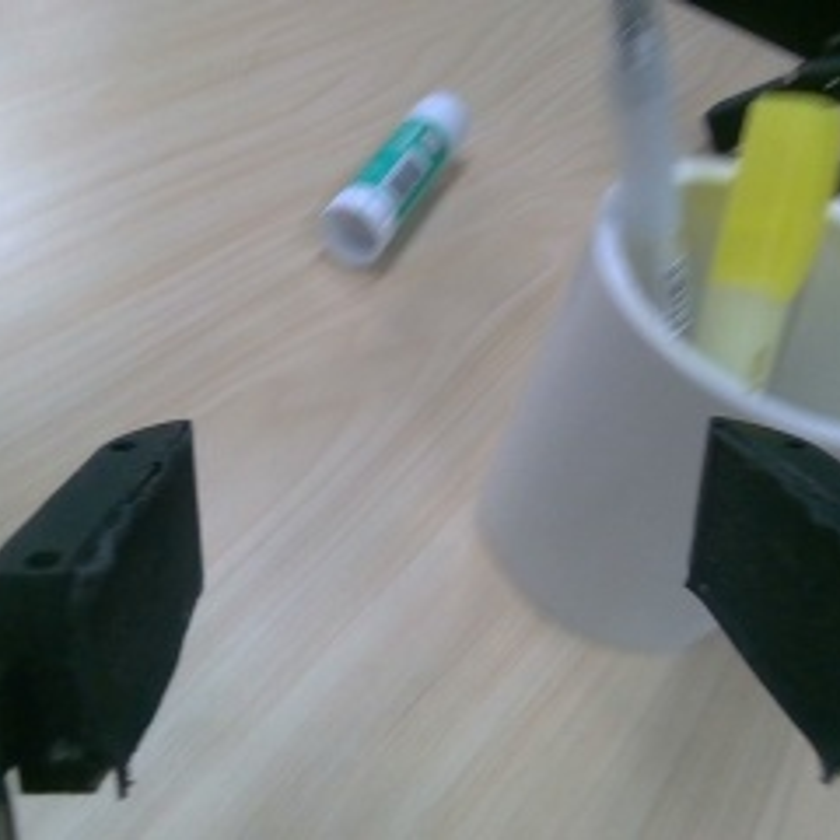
Is the glue stick at pixel (365,215) too wide for fingers limited to a 1.1 centimetres opening? Format: JSON
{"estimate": true}
Which way, closer to the camera or farther from it, must the yellow highlighter at pixel (789,173) be carried to arrive at the glue stick at pixel (365,215)? Format: JSON
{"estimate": "farther"}
The glue stick at pixel (365,215): which way does the yellow highlighter at pixel (789,173) have to move to get there, right or left? Format: JSON
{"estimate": "left"}
